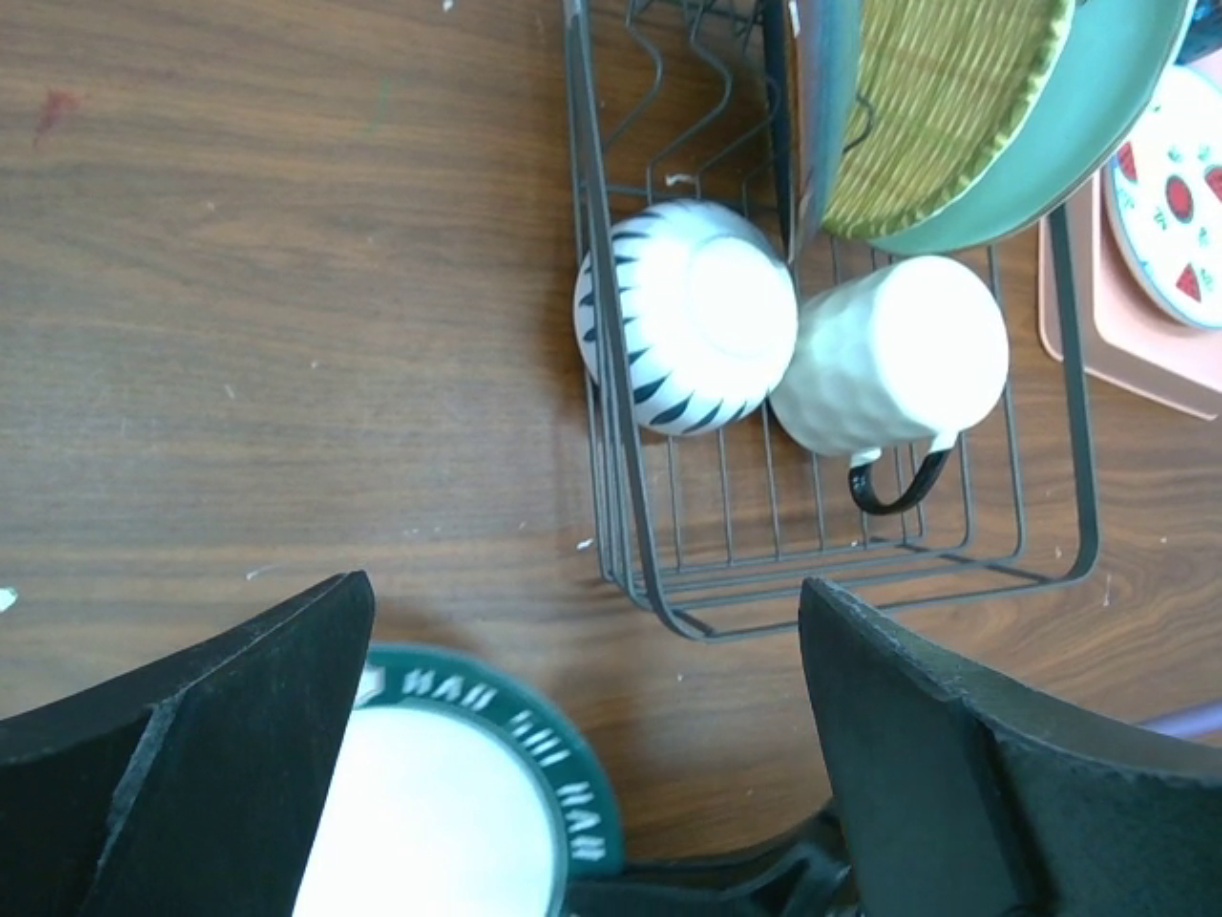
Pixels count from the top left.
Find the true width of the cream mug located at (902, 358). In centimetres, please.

around 12 centimetres

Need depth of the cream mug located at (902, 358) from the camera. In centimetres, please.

around 33 centimetres

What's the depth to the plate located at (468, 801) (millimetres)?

around 304 millimetres

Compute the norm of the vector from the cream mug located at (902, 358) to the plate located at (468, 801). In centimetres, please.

around 26 centimetres

